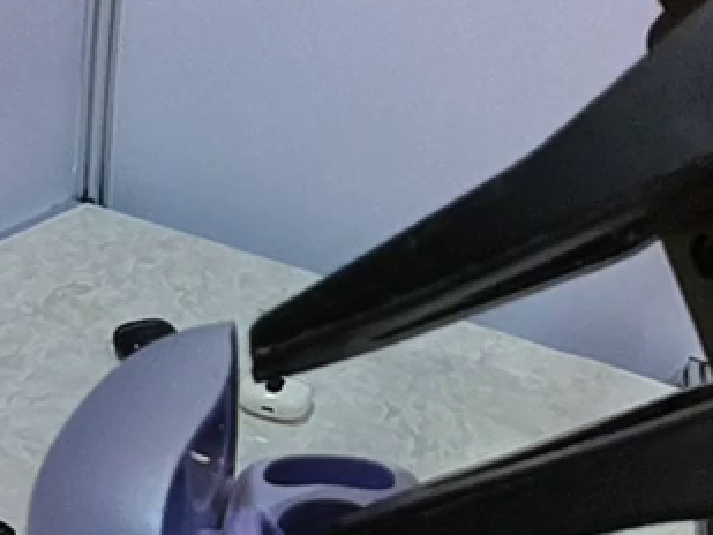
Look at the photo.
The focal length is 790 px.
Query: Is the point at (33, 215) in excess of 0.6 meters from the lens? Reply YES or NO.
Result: YES
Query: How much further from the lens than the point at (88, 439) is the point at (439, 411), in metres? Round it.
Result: approx. 0.55 meters
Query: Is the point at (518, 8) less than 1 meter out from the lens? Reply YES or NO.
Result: YES
